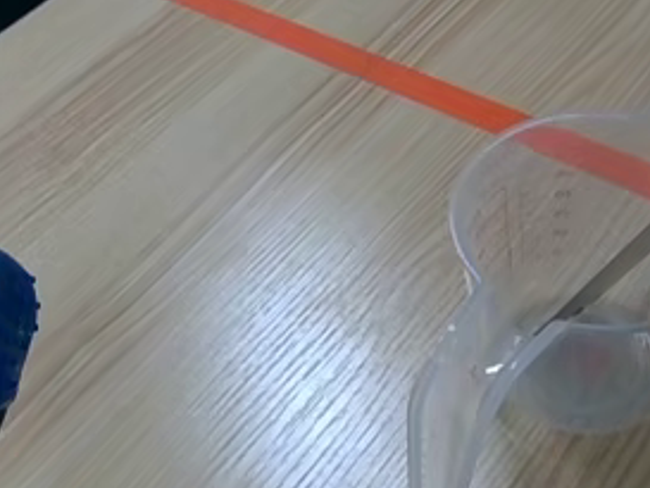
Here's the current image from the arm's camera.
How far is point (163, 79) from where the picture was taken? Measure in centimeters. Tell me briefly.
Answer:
It's about 51 cm away.
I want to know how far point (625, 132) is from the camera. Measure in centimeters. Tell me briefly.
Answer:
Roughly 32 cm.
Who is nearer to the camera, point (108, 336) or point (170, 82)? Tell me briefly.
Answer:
The closer one is point (108, 336).
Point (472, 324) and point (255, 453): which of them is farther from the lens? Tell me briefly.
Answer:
Point (255, 453) is the farther one.
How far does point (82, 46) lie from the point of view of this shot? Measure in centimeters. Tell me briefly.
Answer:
Roughly 54 cm.
